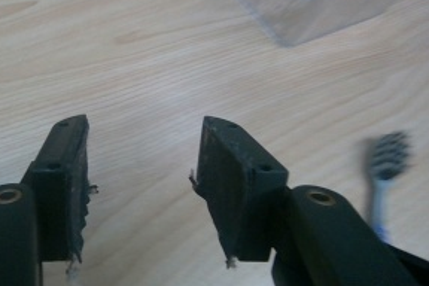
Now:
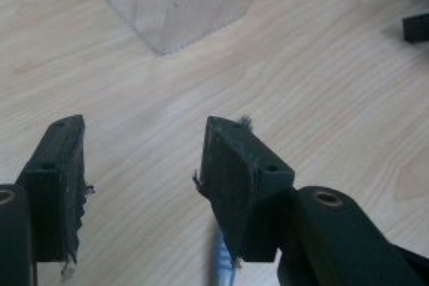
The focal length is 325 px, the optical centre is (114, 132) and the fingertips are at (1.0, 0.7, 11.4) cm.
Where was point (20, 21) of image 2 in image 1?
out of view
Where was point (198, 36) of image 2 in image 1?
[329, 31]
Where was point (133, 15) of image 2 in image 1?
out of view
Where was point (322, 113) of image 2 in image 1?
out of view
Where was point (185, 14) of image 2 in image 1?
[320, 6]
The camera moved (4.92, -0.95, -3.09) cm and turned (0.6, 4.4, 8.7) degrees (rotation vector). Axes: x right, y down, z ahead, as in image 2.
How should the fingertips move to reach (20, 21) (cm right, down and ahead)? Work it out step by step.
In image 1: out of view, so can't triangulate
Depth by eye ~ 26.1 cm
Right of the camera ~ -7.7 cm
Down from the camera ~ -9.0 cm
From the fingertips = (right, down, depth) - fingertips = (-7.7, -9.0, 26.1) - (1.0, 0.7, 11.4) = (-8.7, -9.7, 14.7) cm
Between the fingers? no
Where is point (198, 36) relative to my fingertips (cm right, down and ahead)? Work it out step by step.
In image 1: (329, 31)
Lens distortion: small
With the camera's turn undone = (329, 31) rotated by (-0.6, -4.4, -8.7) degrees = (278, 11)
Parallax in x = 278 - 198 = 80 px
Pixels from centre = 278 - 114 = 164 px
Depth = (focal length * move right - pixels from centre * move ahead) / parallax = (325 * 4.92 - 164 * (-3.09)) / 80 = (1599 - (-506.76)) / 80 = 2105.76 / 80 = 26.3 cm
Right of the camera = (x - centre x) * depth / focal length = (198 - 114) * 26.3 / 325 = 6.8 cm
Down from the camera = (y - centre y) * depth / focal length = (36 - 132) * 26.3 / 325 = -7.8 cm
From the fingertips = (right, down, depth) - fingertips = (6.8, -7.8, 26.3) - (1.0, 0.7, 11.4) = (5.8, -8.5, 14.9) cm
Between the fingers? no
